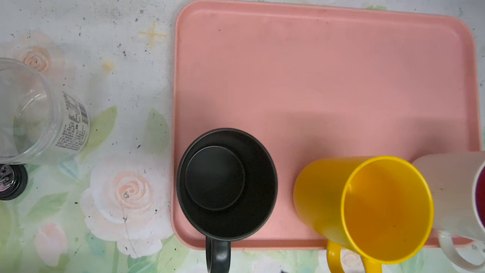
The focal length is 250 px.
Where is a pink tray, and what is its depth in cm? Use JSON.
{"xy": [338, 82], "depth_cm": 31.1}
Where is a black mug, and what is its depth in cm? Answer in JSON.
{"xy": [227, 176], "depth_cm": 28.3}
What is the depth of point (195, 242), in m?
0.275
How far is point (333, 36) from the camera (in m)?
0.316
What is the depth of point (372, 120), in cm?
31.0
